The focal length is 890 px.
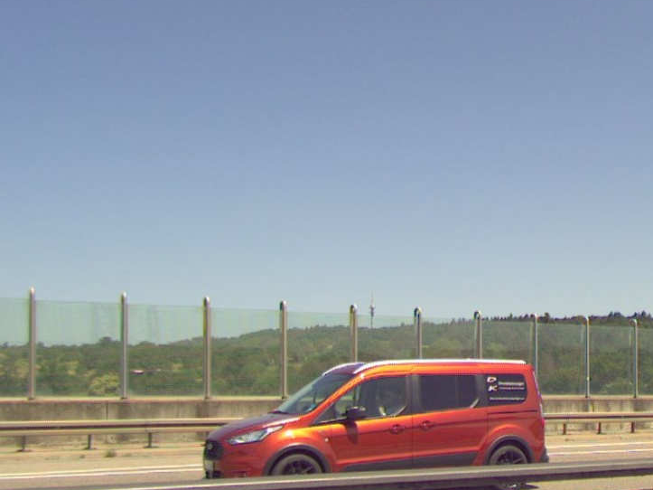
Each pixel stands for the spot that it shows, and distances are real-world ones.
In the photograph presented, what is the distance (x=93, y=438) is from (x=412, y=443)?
486 inches

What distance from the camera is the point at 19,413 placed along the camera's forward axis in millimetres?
21780

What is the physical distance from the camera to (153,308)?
23240 mm

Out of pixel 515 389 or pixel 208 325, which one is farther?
pixel 208 325

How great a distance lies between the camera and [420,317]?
2569 centimetres

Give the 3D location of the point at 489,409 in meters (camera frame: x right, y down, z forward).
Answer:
(2.25, 2.18, 12.08)

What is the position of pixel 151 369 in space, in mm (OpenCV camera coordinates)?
(-4248, 2991, 23056)

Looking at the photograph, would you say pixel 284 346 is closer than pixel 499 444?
No

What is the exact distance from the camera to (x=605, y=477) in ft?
41.0

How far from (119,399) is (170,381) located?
4.11ft

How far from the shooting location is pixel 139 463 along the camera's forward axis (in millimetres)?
17235

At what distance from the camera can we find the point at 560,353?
12.8m

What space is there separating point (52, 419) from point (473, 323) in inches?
471

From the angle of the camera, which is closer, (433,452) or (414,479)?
(433,452)

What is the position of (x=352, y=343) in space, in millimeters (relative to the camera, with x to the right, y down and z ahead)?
(747, 2601, 24756)

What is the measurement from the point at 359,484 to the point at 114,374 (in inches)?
454

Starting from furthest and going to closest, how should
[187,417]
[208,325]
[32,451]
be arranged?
[208,325] → [187,417] → [32,451]

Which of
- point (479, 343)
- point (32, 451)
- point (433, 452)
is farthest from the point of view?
point (479, 343)

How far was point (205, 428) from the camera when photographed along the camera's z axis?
22344mm

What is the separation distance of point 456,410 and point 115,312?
12.9 metres

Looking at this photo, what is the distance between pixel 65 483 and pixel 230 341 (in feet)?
140

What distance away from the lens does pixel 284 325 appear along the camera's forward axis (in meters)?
24.3

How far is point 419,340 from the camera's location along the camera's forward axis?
25660 millimetres
